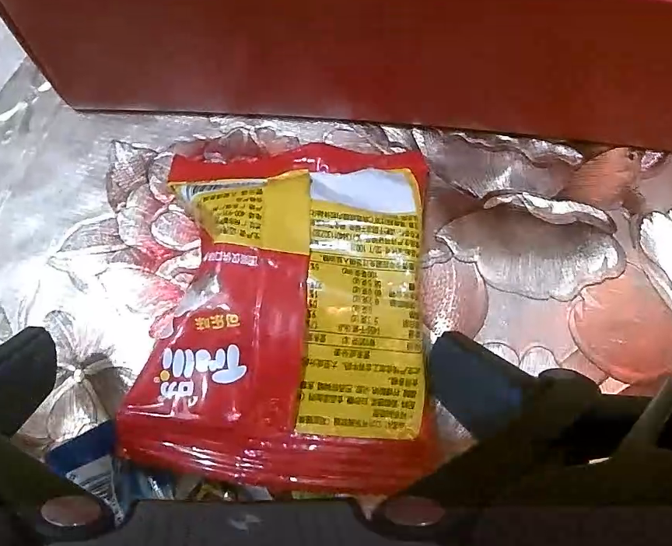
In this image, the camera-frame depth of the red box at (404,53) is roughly 14.3 centimeters.
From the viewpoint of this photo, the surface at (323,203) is 15.5 centimeters away.
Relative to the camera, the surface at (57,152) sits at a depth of 18.0 centimeters.
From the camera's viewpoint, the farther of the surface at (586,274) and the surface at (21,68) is the surface at (21,68).
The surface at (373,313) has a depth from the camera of 14.5 centimeters.
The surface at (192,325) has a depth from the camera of 14.6 centimeters.
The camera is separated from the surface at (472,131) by 17.7 centimeters.
